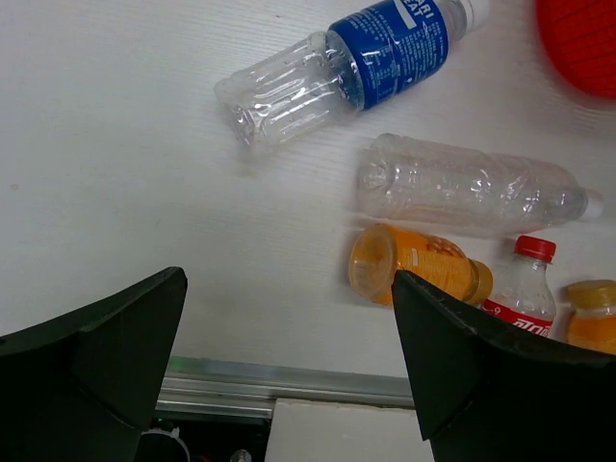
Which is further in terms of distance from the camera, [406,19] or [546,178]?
[546,178]

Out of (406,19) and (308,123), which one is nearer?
(406,19)

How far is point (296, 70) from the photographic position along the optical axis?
0.300 meters

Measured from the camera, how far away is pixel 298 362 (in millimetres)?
346

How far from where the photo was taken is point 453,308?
0.327ft

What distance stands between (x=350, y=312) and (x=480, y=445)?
10.53 inches

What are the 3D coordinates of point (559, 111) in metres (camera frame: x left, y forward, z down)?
(-0.231, 0.334, -0.110)

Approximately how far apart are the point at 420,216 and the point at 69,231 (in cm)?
27.4

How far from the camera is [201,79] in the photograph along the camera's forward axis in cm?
29.2

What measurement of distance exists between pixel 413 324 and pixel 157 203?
244 millimetres

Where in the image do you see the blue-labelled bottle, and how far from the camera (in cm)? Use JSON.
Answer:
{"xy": [390, 53], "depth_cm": 24.9}

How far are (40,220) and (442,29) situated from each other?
12.99 inches

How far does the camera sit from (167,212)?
307 mm

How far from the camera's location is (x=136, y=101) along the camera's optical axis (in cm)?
28.9

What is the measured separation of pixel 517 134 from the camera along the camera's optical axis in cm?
33.3

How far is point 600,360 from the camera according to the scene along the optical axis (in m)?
0.059

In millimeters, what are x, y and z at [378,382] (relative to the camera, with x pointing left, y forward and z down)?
(-75, 362, 142)
